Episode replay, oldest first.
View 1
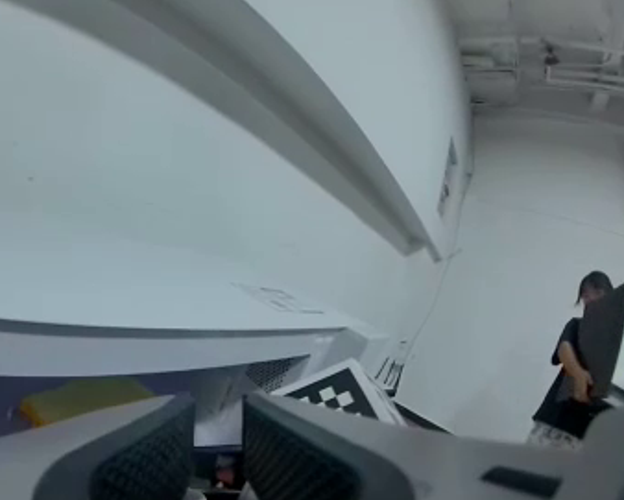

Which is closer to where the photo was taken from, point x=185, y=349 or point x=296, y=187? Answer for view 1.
Point x=185, y=349
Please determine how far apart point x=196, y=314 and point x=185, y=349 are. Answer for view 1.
1.0 inches
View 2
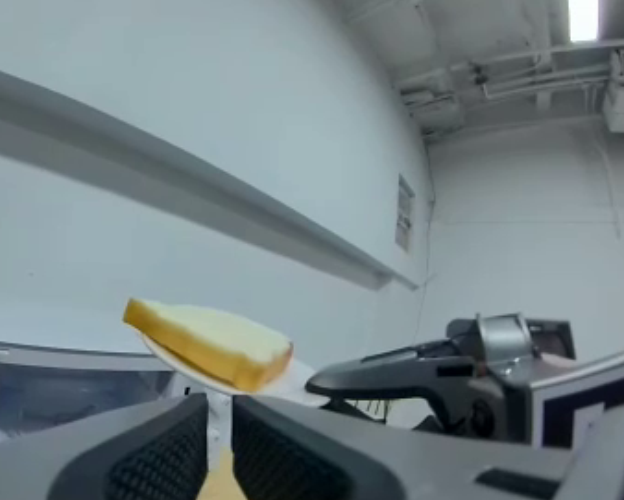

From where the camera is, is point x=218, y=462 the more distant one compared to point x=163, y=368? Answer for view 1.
Yes
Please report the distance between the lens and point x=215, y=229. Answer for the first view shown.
27.0 inches
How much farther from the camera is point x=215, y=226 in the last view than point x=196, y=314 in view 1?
34.2 inches
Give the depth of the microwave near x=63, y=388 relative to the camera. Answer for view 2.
16.5 inches
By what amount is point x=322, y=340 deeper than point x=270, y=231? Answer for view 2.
14.8 inches
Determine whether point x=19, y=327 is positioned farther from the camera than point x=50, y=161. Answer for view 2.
No
